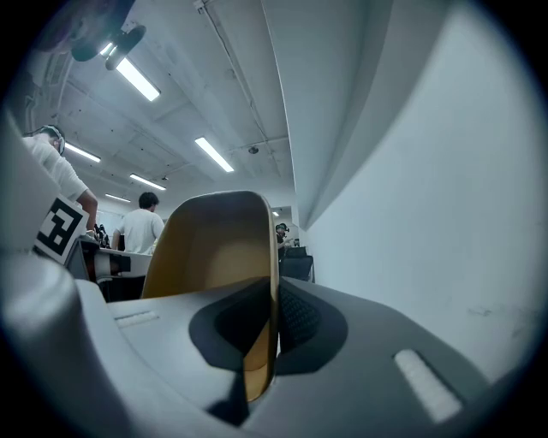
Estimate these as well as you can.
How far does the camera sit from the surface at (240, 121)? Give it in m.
1.988

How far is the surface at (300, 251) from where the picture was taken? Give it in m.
1.903

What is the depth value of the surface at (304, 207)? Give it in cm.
131.4

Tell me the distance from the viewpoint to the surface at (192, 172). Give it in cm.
356.5

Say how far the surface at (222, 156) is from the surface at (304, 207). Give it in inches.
84.1

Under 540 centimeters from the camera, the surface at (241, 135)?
Yes.

